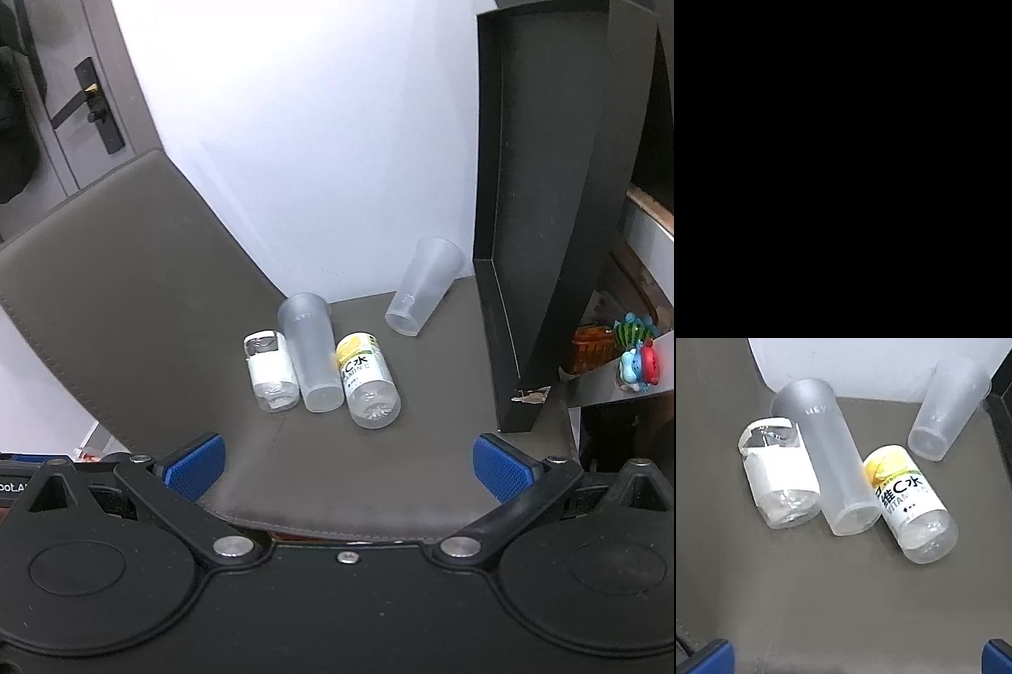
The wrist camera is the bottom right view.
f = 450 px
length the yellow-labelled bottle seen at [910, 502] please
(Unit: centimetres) 13.7
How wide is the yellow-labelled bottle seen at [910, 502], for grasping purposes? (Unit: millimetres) 59
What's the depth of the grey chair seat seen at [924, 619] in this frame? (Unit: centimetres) 42.0
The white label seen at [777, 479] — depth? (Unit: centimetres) 42.5
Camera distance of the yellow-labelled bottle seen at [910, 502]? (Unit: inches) 17.3
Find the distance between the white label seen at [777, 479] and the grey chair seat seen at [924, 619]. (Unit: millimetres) 196
